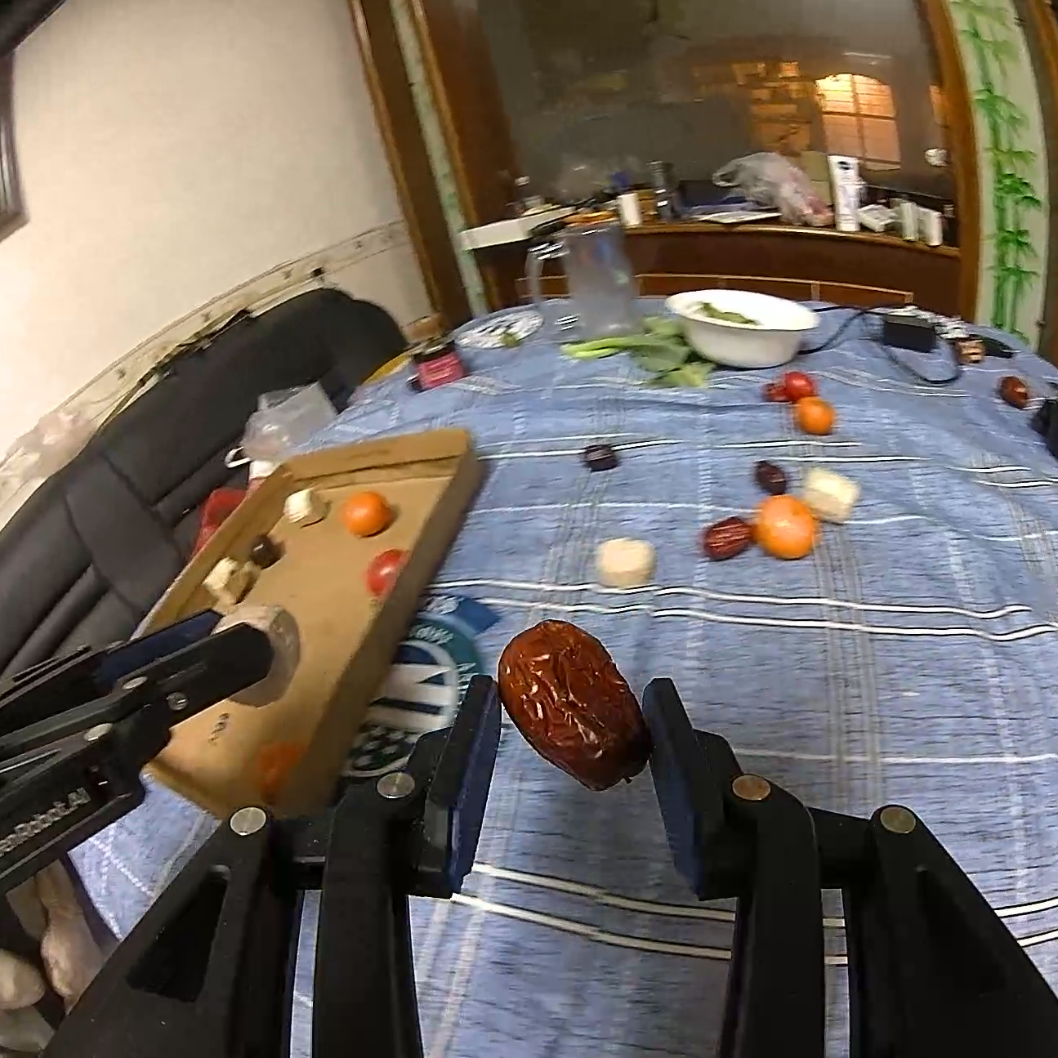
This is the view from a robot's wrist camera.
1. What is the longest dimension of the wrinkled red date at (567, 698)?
approximately 4.3 centimetres
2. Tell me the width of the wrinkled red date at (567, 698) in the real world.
approximately 2.7 centimetres
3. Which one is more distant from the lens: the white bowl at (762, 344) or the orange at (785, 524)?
the white bowl
